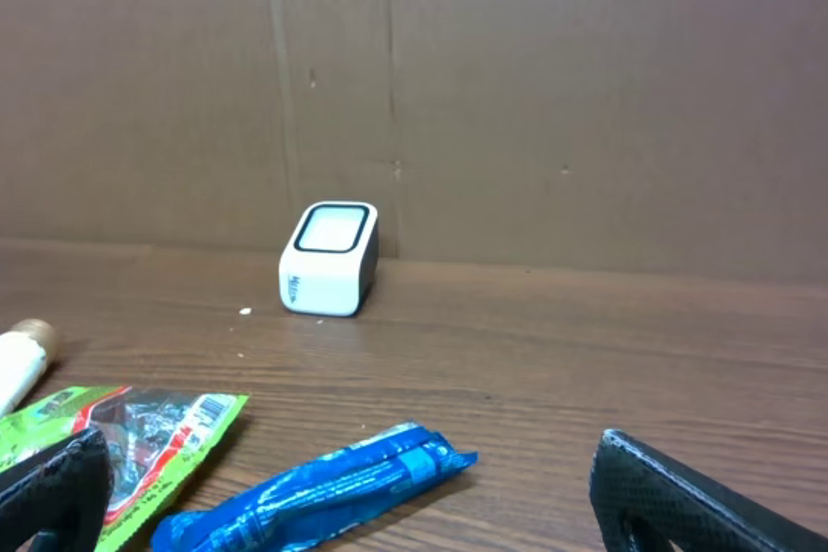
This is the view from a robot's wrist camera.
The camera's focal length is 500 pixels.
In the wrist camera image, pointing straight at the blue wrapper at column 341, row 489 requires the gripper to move down.
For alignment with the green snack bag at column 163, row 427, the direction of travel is left.
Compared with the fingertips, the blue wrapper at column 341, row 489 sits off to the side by 0.5 centimetres to the left.
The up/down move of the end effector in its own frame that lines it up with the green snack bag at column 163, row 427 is 17.1 centimetres down.
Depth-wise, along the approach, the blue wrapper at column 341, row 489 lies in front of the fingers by 13.0 centimetres.
